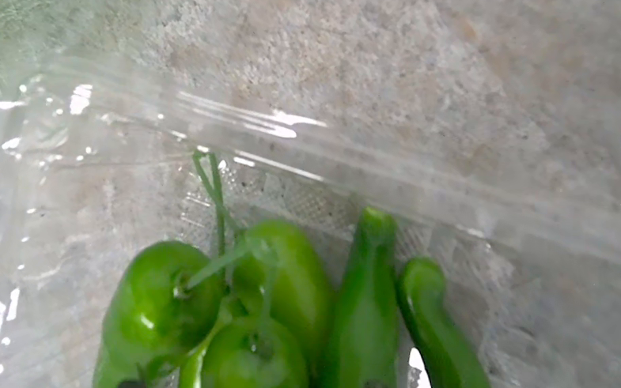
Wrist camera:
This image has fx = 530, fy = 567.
Q1. Which is the more faraway one, the spot at pixel (342, 147) or the spot at pixel (380, 342)?
A1. The spot at pixel (342, 147).

Q2. Depth reading at the spot at pixel (53, 27)?
A2. Approx. 163 mm.

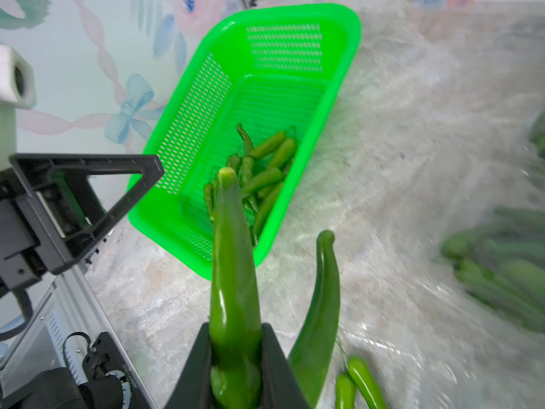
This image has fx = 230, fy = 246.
Q3. Which is the more faraway one, the spot at pixel (149, 259) or the bright green perforated plastic basket located at (351, 35)?
A3. The spot at pixel (149, 259).

Q4. Depth reading at the spot at pixel (469, 105)?
A4. Approx. 333 mm.

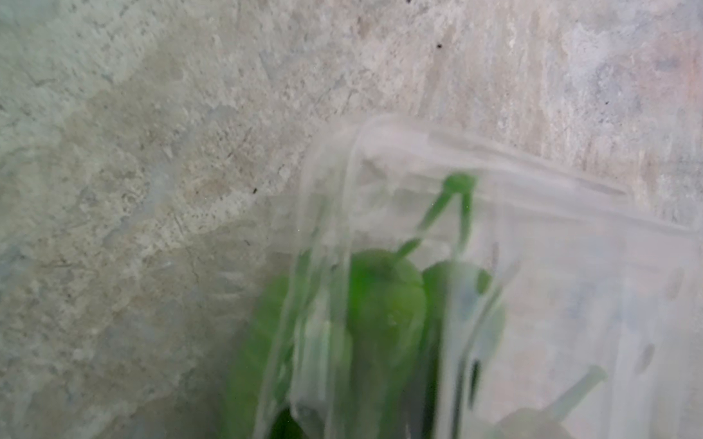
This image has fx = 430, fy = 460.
Q5. Which is the more faraway one, the spot at pixel (263, 99) or the spot at pixel (566, 8)?
A5. The spot at pixel (566, 8).

Q6. Depth reading at the spot at pixel (248, 222)?
A6. Approx. 123 mm.

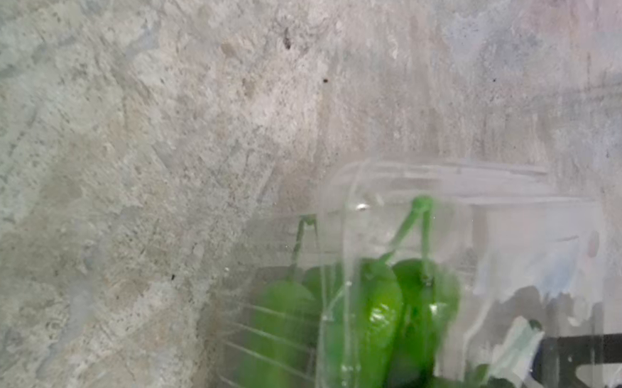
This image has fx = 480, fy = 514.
Q7. Which is the more faraway one, the spot at pixel (336, 92) or the spot at pixel (45, 251)?
A7. The spot at pixel (336, 92).

Q8. Depth reading at the spot at pixel (94, 172)?
A8. Approx. 121 mm.

